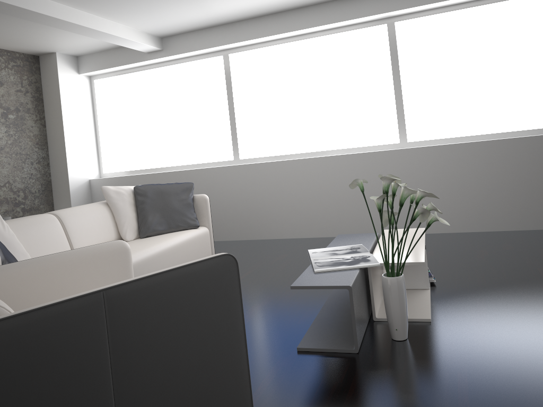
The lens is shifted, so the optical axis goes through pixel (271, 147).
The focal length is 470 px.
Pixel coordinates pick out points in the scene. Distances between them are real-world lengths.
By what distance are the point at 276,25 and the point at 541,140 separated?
2.88 m

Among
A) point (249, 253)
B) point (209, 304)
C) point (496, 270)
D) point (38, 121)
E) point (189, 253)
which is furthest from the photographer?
point (38, 121)

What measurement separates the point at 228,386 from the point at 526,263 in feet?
8.75

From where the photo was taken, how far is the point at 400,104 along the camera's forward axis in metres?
4.93

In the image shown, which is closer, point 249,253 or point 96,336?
point 96,336

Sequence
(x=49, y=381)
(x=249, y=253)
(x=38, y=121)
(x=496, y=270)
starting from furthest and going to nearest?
(x=38, y=121) > (x=249, y=253) > (x=496, y=270) > (x=49, y=381)

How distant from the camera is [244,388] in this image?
1.51m

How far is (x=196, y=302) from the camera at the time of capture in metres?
1.41

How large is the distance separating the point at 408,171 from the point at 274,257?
1.61 m

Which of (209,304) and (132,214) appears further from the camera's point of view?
(132,214)

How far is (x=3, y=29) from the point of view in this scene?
15.6 ft

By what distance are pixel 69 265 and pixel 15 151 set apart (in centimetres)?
426

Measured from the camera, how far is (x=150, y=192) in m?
4.09

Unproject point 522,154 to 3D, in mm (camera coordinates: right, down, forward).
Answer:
(2340, 65, 4351)

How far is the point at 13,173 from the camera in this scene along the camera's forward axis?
17.7 ft

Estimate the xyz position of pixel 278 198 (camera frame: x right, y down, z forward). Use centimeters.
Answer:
(8, 57, 522)

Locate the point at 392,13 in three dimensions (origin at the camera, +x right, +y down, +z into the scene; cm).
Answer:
(125, -138, 480)

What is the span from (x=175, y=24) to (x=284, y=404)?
4.29 meters

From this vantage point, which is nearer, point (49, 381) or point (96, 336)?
point (49, 381)

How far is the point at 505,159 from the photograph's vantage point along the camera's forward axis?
4402 mm

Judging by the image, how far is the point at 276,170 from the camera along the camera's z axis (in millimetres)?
5220

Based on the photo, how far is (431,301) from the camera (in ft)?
8.98

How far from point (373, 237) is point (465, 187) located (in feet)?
5.85
